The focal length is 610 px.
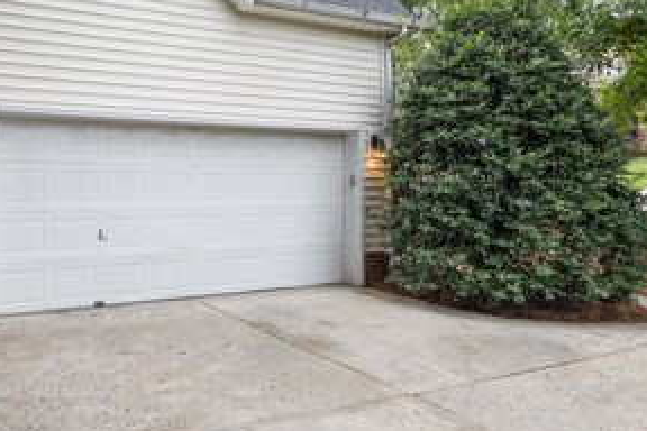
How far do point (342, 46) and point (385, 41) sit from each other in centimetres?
72

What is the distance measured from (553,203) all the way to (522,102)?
3.81 ft

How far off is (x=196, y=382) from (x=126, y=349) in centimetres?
99

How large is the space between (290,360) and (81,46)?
375 centimetres

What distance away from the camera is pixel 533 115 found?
285 inches

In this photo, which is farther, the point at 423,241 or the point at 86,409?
the point at 423,241

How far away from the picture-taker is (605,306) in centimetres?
748

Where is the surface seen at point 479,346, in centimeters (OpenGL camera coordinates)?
(130, -112, -589)

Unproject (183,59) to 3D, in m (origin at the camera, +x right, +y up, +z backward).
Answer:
(-1.61, 1.79, -6.59)

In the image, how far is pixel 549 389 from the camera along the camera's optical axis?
4894 millimetres

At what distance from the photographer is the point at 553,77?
23.9 ft

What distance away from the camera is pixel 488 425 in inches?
164

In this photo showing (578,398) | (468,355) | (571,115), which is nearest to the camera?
(578,398)

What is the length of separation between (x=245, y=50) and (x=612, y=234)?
14.7 feet

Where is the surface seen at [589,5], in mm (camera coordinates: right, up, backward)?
(3119, 2592, -7874)

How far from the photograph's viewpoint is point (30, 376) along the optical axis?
4360 mm

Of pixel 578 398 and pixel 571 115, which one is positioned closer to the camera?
pixel 578 398

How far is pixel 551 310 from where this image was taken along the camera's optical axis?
24.1ft

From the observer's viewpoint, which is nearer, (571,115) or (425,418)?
(425,418)

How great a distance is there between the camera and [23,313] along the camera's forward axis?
19.3 ft

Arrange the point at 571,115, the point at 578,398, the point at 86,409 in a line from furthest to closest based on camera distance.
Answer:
the point at 571,115, the point at 578,398, the point at 86,409

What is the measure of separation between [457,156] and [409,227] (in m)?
0.99

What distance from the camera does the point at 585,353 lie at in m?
5.86
